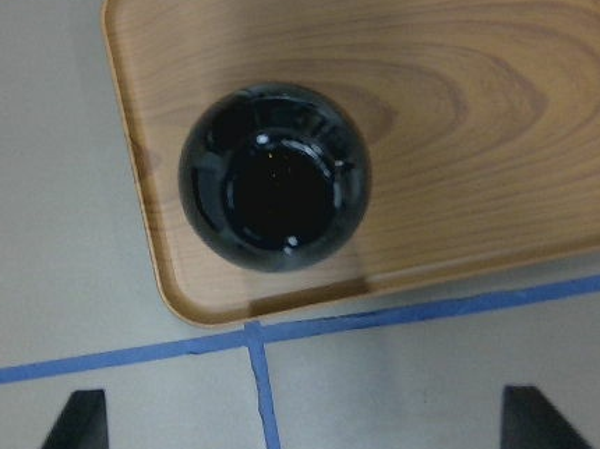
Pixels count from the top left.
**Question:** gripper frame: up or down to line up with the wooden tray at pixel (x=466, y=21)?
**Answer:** Up

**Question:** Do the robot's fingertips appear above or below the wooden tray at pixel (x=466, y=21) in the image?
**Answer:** Below

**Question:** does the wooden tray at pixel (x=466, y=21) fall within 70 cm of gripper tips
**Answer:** Yes

